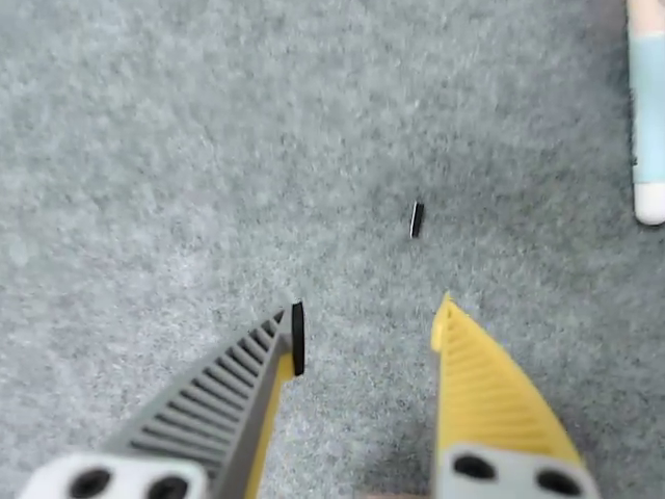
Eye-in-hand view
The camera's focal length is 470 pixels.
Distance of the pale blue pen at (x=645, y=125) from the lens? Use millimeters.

Approximately 168 millimeters.

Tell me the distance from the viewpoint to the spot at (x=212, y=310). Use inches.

Depth: 7.6 inches.

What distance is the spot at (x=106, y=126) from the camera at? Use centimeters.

That's 18.3 centimeters.

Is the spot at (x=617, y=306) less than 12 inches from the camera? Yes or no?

yes

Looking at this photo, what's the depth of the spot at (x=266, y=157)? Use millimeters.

It's roughly 186 millimeters from the lens.

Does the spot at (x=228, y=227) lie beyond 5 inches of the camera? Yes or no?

yes

